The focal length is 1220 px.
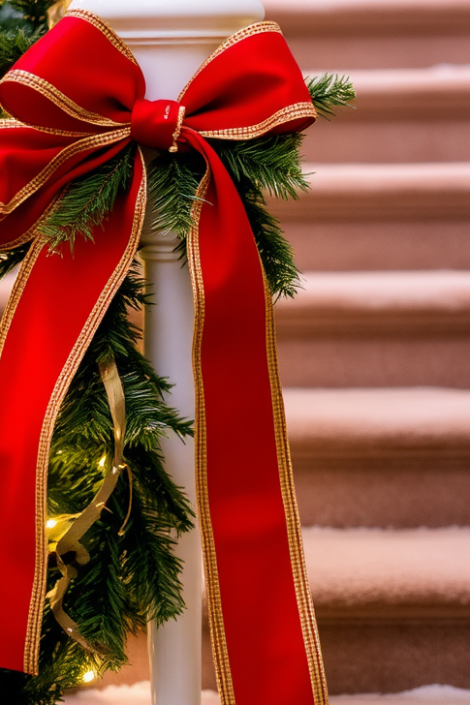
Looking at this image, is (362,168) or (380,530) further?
(362,168)

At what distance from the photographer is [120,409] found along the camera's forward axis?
0.89m

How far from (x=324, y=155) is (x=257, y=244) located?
1362 mm

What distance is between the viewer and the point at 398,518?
5.67 ft

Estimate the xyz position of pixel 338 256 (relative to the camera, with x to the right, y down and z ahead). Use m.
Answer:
(0.18, -0.16, 2.07)

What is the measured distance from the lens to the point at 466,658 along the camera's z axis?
1.56 metres

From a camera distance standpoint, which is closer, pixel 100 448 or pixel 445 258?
pixel 100 448

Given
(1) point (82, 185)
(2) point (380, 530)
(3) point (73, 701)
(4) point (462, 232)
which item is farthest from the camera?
(4) point (462, 232)

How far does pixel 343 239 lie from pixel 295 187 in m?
1.12

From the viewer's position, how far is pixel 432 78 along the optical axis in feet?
7.23

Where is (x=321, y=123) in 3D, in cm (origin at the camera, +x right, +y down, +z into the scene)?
(16, -43, 225)

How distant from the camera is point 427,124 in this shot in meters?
2.25

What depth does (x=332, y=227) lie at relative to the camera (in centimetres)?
206

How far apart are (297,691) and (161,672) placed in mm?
113

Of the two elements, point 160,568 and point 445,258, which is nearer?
point 160,568

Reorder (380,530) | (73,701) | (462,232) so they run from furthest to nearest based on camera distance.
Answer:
(462,232)
(380,530)
(73,701)

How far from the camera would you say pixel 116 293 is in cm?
91

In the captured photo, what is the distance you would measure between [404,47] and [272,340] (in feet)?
5.40

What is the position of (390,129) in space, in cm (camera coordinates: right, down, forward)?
(29, -41, 224)

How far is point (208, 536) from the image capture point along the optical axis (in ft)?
3.04

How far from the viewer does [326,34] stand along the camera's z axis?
7.91 feet

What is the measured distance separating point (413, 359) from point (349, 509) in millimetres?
297

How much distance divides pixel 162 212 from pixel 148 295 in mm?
88
